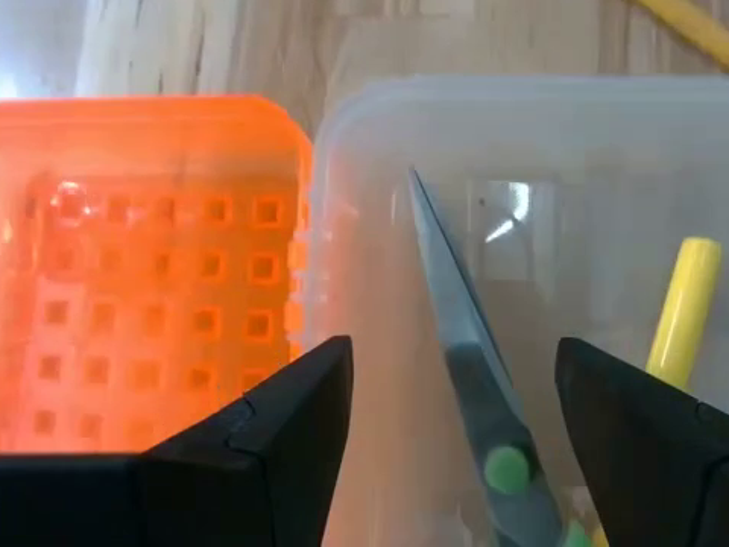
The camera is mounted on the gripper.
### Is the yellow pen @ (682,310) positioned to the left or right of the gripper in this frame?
right

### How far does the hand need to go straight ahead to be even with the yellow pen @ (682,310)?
1.7 centimeters

